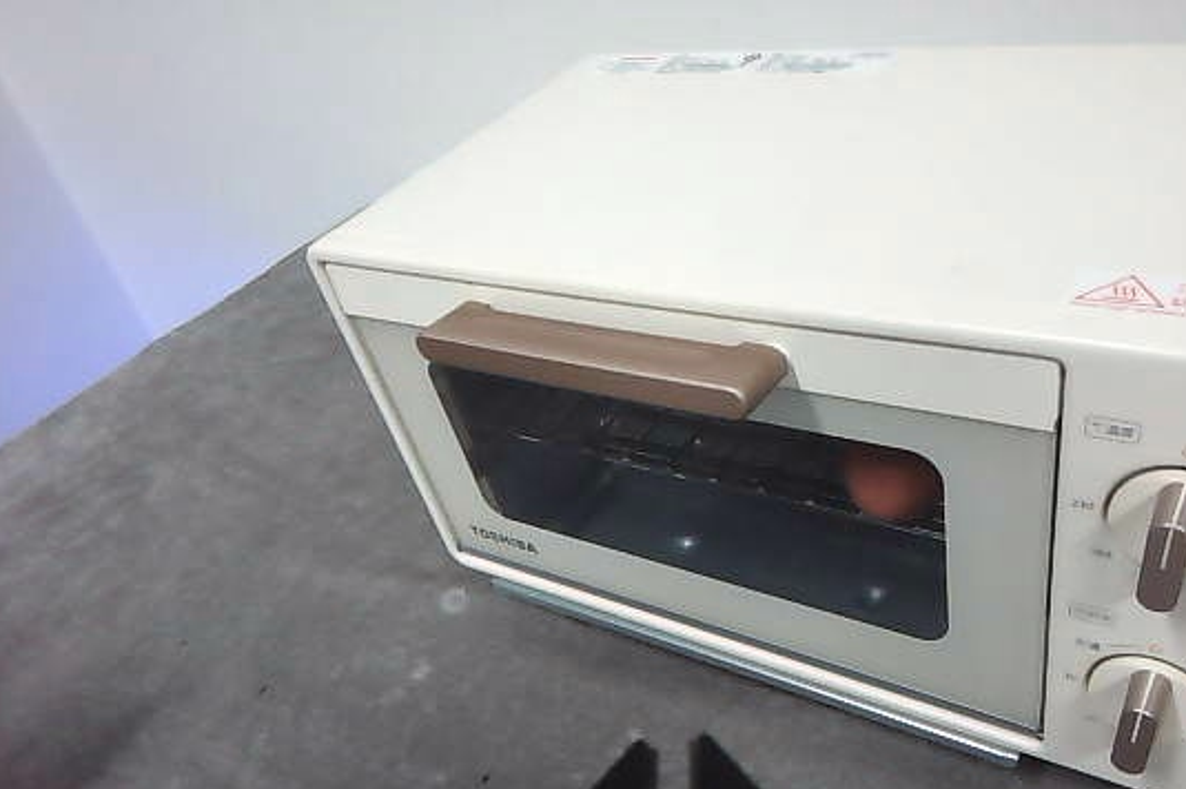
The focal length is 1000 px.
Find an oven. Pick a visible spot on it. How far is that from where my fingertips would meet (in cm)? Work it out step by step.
Where the fingertips would meet: at (675, 769), depth ≈ 12.3 cm
Oven: at (872, 198), depth ≈ 33.5 cm
Ahead = object depth - fingertip depth = 33.5 - 12.3 = 21.2 cm
Right of the fingertips ≈ 6.8 cm
Down from the fingertips ≈ -14.0 cm
Straight-line distance = sqrt(ahead^2 + right^2 + down^2) = sqrt(21.2^2 + 6.8^2 + (-14.0)^2) = 26.3 cm
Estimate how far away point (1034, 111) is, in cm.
36.0
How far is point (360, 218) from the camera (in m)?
0.419
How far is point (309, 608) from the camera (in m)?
0.552
